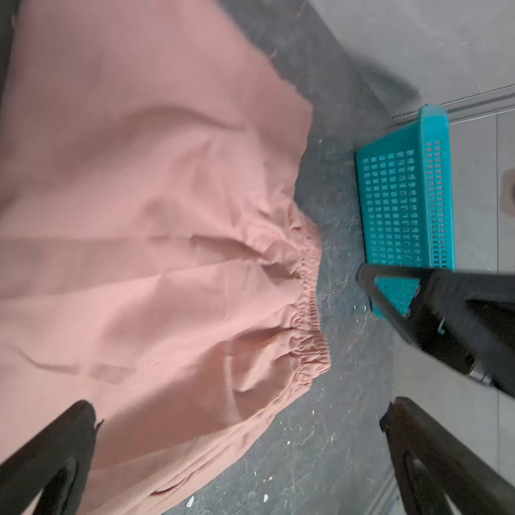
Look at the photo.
What left-right shift would put the TCP in line with the teal basket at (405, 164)?
Answer: 23.9 cm to the right.
What's the forward offset of the teal basket from the fingertips along the tool axis?
Answer: 37.1 cm.
